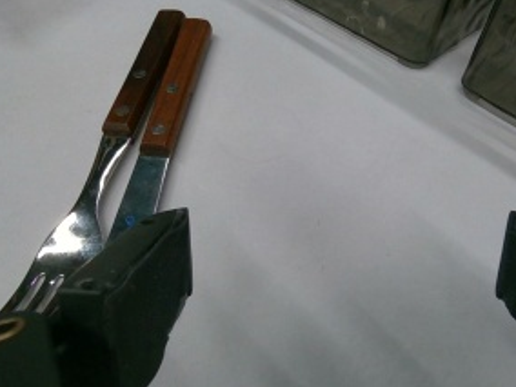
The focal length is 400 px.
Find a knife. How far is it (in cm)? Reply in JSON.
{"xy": [137, 206], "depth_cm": 15.0}
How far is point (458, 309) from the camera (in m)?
0.134
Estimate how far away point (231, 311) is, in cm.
13.1
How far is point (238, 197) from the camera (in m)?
0.160
